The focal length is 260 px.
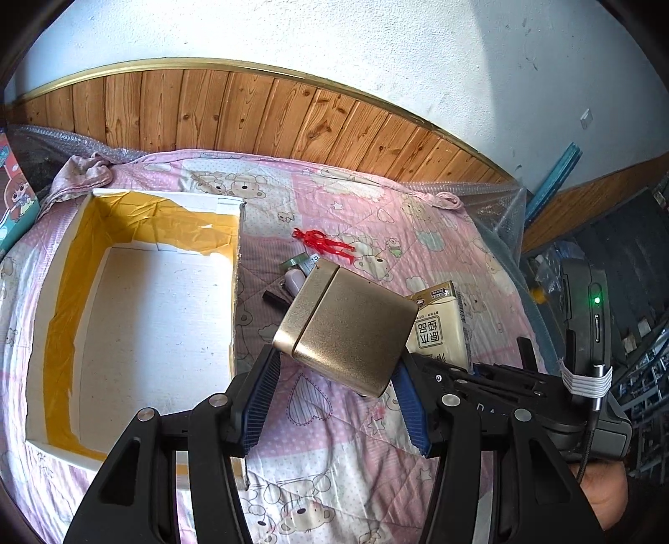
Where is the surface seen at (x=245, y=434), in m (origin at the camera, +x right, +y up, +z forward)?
(-0.027, -0.046, 0.065)

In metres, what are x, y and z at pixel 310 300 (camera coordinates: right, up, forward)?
(-0.010, -0.007, 0.103)

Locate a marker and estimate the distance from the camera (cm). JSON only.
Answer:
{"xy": [274, 297], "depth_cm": 36.1}

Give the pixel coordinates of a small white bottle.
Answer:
(294,280)

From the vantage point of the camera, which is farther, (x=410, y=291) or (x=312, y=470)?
(x=410, y=291)

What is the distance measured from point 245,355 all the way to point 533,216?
121.3cm

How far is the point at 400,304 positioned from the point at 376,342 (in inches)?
0.74

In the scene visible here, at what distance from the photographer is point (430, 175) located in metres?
0.69

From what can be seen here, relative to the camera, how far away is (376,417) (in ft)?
1.07

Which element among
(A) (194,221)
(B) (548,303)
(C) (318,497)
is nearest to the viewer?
(C) (318,497)

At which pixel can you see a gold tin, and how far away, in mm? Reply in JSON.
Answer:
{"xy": [346, 330], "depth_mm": 100}

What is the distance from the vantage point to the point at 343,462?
0.27m

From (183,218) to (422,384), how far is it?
1.075 feet

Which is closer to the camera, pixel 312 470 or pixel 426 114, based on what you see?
pixel 312 470

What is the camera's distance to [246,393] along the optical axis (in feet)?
0.25

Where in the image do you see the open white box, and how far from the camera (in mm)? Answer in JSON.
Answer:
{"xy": [163, 334], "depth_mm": 272}

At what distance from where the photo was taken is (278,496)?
8.71 inches

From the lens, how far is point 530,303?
2.355ft

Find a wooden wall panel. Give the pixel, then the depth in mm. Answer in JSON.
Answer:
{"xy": [250, 112], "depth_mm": 418}

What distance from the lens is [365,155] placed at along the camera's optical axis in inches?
23.17

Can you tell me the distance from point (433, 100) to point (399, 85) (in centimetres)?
10.3

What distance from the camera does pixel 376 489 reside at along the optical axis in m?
0.26
